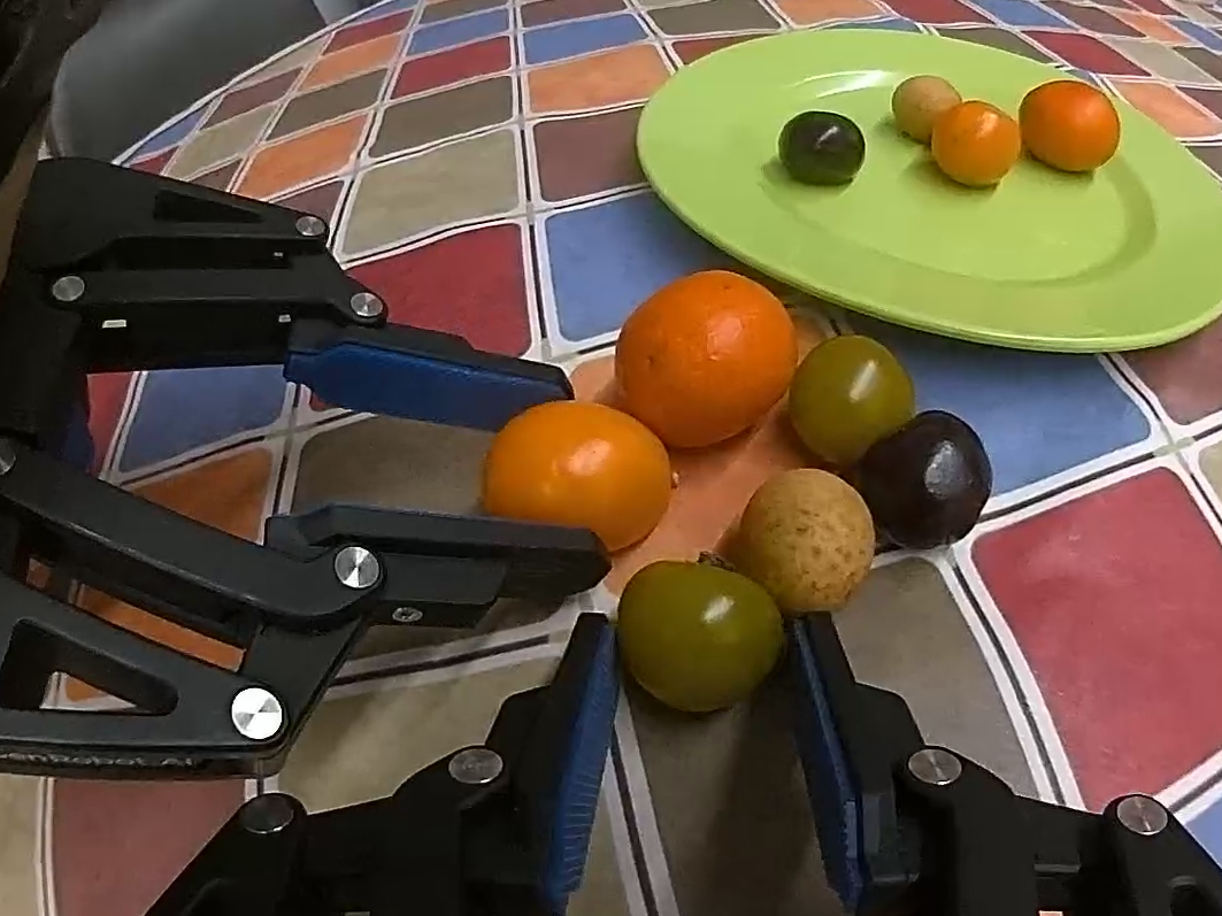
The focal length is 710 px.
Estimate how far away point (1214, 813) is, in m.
0.100
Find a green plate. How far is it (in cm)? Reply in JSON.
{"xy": [1129, 253], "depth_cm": 19.4}
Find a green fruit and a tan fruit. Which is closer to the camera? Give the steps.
Green fruit: pixel (854, 393), depth ~ 14.3 cm
Tan fruit: pixel (804, 539), depth ~ 12.1 cm
Depths: 12.1 < 14.3
Closer to the camera: tan fruit
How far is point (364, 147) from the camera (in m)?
0.280
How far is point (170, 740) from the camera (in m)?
0.063
